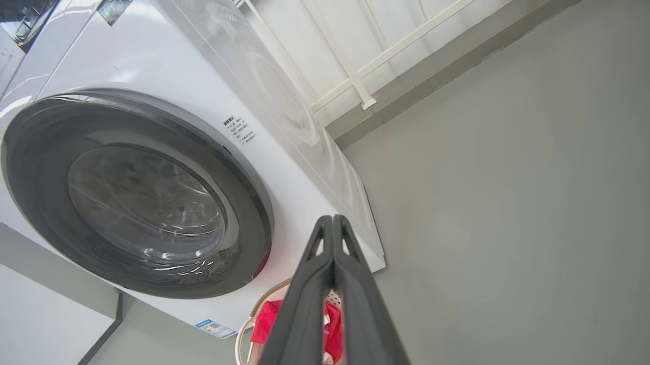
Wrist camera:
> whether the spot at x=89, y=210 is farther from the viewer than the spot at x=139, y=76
yes
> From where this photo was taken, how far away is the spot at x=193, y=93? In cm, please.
37.2 cm
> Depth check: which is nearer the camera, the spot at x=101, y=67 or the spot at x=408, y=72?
the spot at x=101, y=67
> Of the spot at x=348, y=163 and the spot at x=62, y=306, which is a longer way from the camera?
the spot at x=62, y=306
